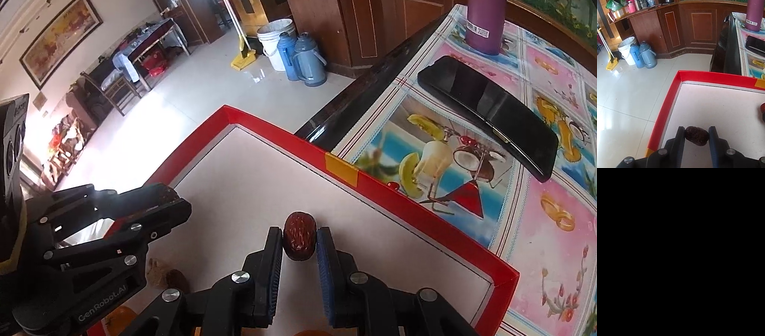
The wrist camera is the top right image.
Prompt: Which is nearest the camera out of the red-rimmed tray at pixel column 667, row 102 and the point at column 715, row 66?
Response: Of the red-rimmed tray at pixel column 667, row 102 and the point at column 715, row 66, the one in front from the camera's view is the red-rimmed tray at pixel column 667, row 102.

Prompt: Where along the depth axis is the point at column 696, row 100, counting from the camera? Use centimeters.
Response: From the lens, the point at column 696, row 100 is about 16.9 cm away.

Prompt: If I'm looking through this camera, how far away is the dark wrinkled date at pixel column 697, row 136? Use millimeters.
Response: In camera coordinates, the dark wrinkled date at pixel column 697, row 136 has a depth of 107 mm.

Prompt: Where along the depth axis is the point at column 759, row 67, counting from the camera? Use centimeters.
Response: From the viewpoint of this photo, the point at column 759, row 67 is 21.2 cm away.

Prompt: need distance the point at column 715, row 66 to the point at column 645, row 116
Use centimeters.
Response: The actual distance between the point at column 715, row 66 and the point at column 645, row 116 is close to 98.5 cm.

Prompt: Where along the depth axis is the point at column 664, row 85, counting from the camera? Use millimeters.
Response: Relative to the camera, the point at column 664, row 85 sits at a depth of 1267 mm.

